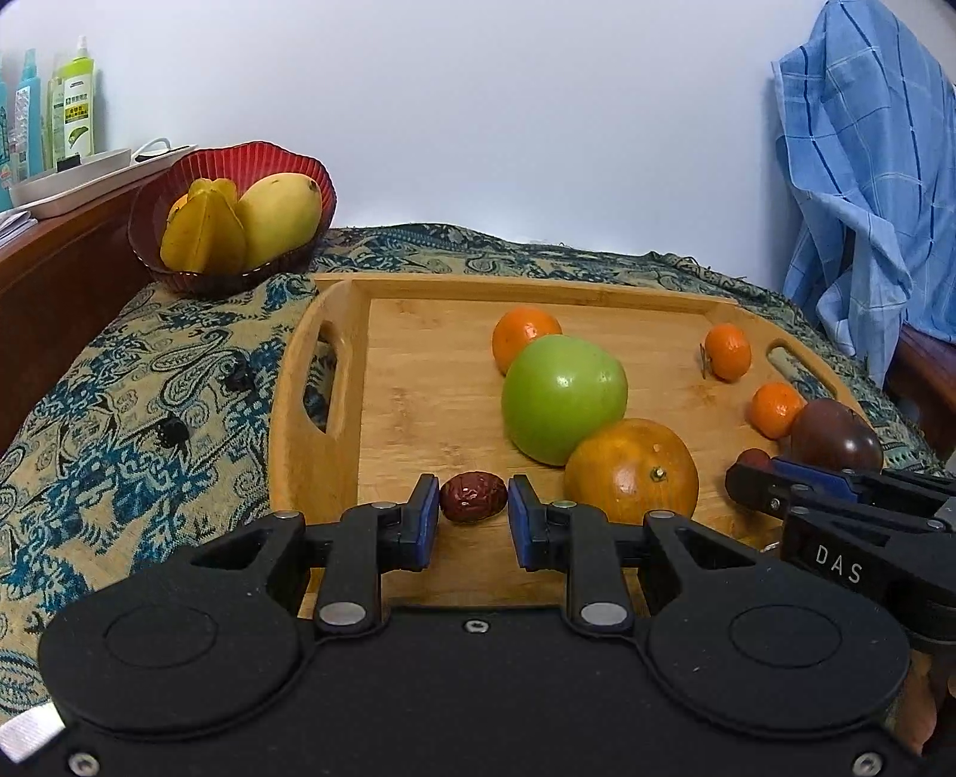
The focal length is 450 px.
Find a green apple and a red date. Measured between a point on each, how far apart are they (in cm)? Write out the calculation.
Green apple: pixel (561, 397), depth ≈ 18.5 cm
Red date: pixel (472, 496), depth ≈ 17.0 cm
Gap in the image plane ≈ 5.3 cm
Depth gap = 18.5 − 17.0 = 1.5 cm
Total distance = √(gap in the image plane² + depth gap²) = √(5.3² + 1.5²) = 5.5 cm
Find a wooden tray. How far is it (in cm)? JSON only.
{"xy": [417, 382], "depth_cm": 25.2}
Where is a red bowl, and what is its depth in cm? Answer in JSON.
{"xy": [238, 167], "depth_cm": 42.7}
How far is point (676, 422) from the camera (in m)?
0.25
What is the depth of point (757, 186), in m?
0.61
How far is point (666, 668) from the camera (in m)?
0.04
